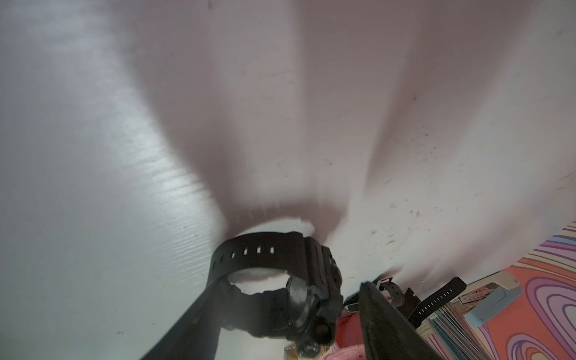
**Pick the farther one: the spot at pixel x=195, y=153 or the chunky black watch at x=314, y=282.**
chunky black watch at x=314, y=282

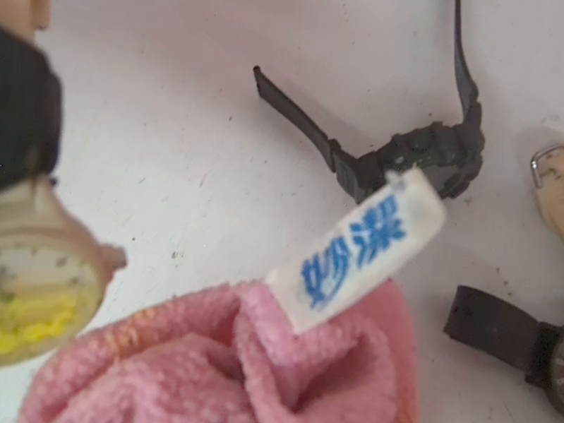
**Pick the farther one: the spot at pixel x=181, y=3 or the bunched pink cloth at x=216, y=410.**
spot at pixel x=181, y=3

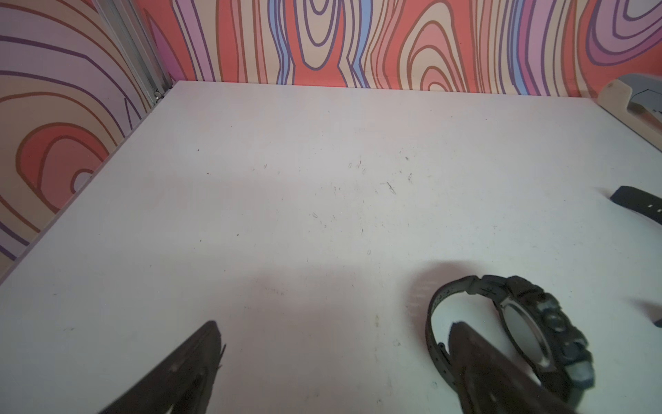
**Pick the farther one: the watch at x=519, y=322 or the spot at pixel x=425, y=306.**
spot at pixel x=425, y=306

